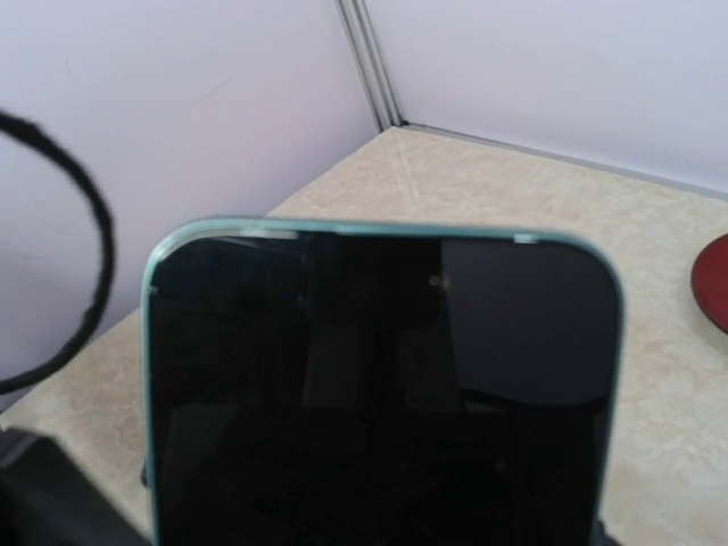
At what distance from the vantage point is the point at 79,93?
0.638 m

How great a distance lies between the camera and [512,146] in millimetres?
767

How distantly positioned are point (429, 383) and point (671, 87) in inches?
24.02

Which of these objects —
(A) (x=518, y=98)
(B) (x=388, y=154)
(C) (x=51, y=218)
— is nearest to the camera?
(C) (x=51, y=218)

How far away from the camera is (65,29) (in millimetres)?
603

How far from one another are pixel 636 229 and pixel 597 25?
0.227 m

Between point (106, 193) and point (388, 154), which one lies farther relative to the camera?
point (388, 154)

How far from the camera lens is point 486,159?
743mm

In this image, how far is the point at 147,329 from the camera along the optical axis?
0.081 metres

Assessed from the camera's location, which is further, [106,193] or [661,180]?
[106,193]

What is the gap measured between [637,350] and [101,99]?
644 mm

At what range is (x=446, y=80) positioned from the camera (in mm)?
808

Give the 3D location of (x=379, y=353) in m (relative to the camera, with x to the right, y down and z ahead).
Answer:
(0.003, 0.011, 0.080)

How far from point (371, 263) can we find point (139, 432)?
1.776ft

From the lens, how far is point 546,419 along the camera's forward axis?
8.2 cm

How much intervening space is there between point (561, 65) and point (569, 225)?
20.6cm

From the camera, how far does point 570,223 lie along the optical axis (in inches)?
23.33

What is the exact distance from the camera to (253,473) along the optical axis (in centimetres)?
8.3

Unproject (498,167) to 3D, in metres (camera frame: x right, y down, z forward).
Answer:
(0.178, -0.134, 0.718)

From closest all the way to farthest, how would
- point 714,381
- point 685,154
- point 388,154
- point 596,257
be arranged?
1. point 596,257
2. point 714,381
3. point 685,154
4. point 388,154

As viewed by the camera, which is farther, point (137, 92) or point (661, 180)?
point (137, 92)

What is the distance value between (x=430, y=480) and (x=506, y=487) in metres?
0.012

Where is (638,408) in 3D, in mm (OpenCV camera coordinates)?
(210, 101, 404)
